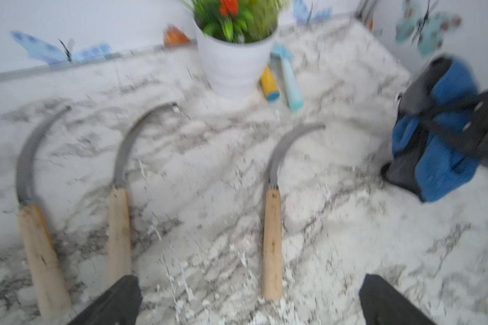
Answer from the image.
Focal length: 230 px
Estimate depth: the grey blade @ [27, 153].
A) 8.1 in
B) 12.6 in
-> B
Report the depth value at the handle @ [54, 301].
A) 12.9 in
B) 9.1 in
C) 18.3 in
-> B
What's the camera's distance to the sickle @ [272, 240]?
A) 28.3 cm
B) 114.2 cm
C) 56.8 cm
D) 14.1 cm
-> A
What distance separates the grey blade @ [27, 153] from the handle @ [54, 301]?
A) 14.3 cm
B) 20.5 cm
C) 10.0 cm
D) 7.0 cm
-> B
